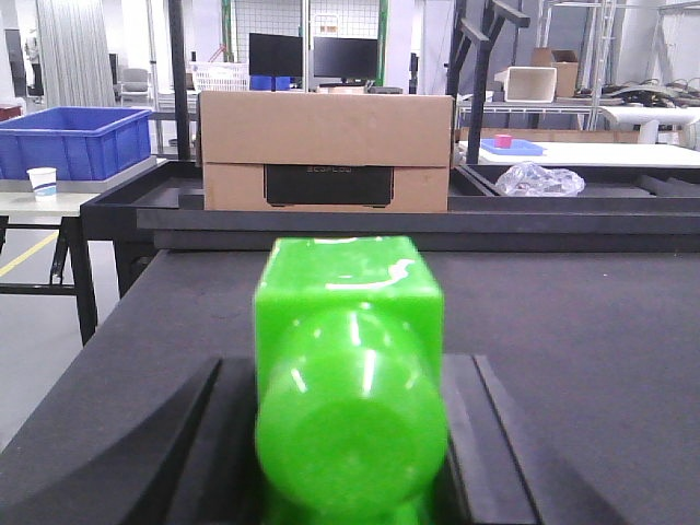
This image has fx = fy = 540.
Physically, the cardboard box located at (326,149) is about 44 cm in length.
The camera sees the belt located at (569,329) at a depth of 73 cm.
The estimated width of the cardboard box located at (326,149) is 20 cm.
Of the cardboard box located at (326,149) and the glossy green block located at (348,329), the one in front from the camera's view is the glossy green block.
The distance between the lens and the paper cup located at (43,182) is 134 cm.
